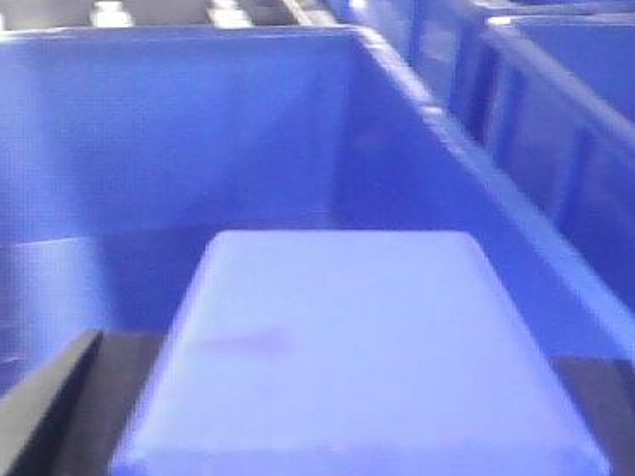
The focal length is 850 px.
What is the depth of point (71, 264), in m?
0.641
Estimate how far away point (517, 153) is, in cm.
70.0
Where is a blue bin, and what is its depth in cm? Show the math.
Position in the image: (360, 461)
Edges: (117, 451), (598, 451)
Span in the image = 598 − 117 = 481 px
Physical span ≈ 4.2 cm
Depth = focal length × physical span / span in the image = 850 × 4.2 / 481 = 7.4 cm
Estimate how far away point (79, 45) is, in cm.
58.4
